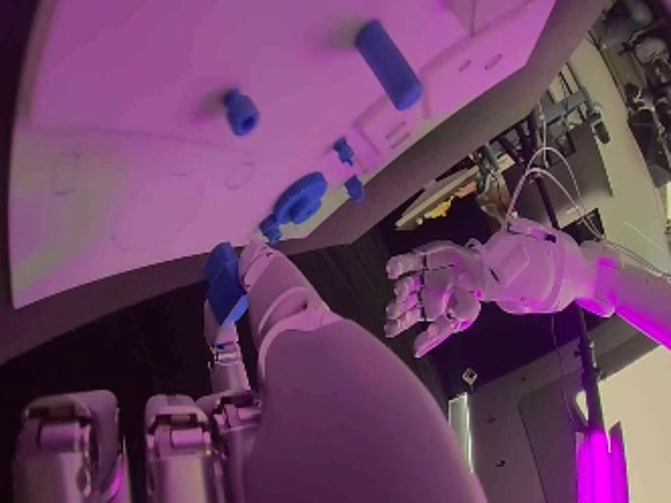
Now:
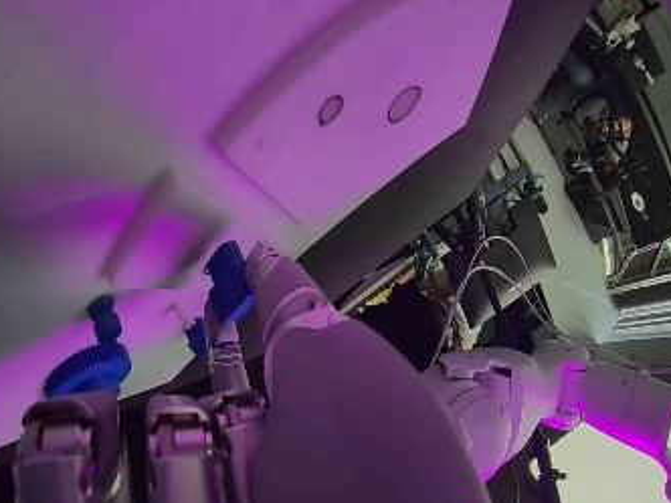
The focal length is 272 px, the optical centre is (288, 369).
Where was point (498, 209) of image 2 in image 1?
[557, 130]
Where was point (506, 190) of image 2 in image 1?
[566, 113]
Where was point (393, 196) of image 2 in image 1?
[474, 110]
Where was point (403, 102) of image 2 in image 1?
[492, 61]
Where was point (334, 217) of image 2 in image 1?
[443, 119]
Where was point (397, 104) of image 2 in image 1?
[490, 63]
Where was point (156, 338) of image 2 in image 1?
[332, 184]
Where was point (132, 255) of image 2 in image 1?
[376, 116]
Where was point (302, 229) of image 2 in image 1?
[426, 123]
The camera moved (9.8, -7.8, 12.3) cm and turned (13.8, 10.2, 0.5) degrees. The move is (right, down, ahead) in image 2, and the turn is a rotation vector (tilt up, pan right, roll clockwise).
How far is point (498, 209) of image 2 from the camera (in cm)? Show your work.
In image 1: (557, 130)
Lens distortion: too large to triangulate
Depth by eye ≈ 98.1 cm
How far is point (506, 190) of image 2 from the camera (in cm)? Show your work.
In image 1: (566, 113)
Lens distortion: too large to triangulate
Depth by eye ≈ 90.9 cm
